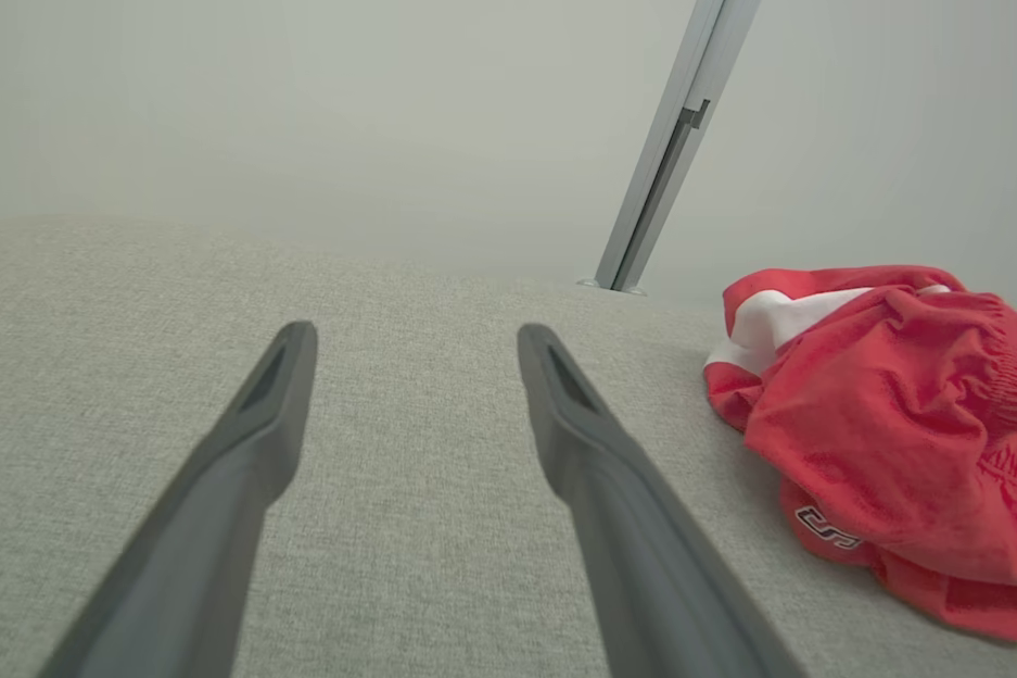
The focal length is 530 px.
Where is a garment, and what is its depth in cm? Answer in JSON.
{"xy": [881, 371], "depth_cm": 20.8}
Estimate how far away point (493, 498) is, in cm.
22.9
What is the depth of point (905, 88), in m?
0.617
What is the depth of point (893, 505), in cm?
19.9
